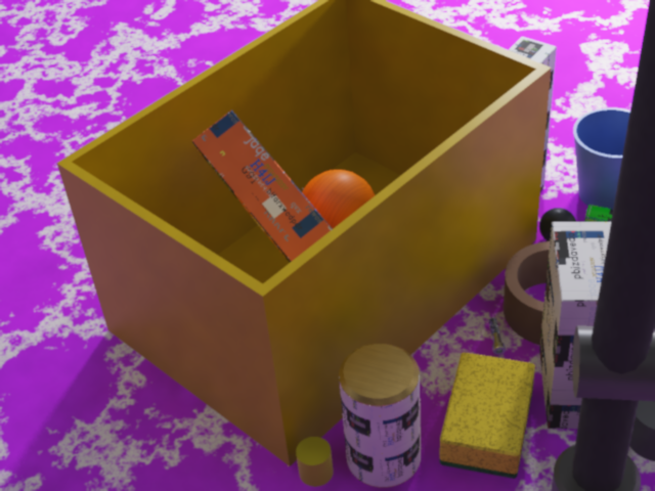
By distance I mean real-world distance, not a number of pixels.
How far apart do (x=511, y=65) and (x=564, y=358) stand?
11.52 inches

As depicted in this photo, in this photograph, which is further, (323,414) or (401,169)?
(401,169)

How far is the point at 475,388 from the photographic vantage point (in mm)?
982

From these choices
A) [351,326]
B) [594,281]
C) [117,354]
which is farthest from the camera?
[117,354]

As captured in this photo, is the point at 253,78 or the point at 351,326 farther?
the point at 253,78

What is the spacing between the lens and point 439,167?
3.094ft

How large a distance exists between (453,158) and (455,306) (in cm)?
19.4

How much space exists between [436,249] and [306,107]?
26.6 centimetres

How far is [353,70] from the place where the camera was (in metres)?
1.211

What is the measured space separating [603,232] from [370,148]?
1.319 ft

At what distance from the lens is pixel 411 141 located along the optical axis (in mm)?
1209

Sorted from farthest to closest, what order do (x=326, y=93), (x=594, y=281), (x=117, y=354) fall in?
(x=326, y=93)
(x=117, y=354)
(x=594, y=281)

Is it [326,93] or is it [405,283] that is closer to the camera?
[405,283]

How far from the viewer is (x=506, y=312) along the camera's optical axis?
108.1 cm

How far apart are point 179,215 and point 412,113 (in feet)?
0.910

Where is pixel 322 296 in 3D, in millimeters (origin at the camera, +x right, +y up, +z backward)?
(-4, -41, -892)

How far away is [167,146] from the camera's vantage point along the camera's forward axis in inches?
41.26

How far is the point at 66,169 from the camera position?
37.70 inches

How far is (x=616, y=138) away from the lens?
3.945 ft

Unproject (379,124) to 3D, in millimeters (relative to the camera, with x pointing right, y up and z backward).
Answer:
(58, 137, -1233)

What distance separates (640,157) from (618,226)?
67 millimetres

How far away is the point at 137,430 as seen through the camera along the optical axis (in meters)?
1.020

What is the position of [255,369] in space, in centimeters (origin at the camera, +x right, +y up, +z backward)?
(-6.0, -10.4, -91.3)
